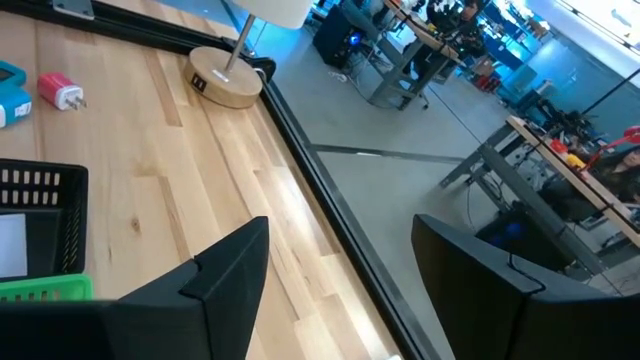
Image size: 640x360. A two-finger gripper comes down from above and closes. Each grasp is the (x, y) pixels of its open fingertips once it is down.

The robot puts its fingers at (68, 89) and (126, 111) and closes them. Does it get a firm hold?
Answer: No

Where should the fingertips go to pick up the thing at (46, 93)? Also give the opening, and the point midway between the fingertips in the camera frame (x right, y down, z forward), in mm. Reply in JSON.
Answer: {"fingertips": [[30, 85], [93, 110]], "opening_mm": 68, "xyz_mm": [-316, -99, 398]}

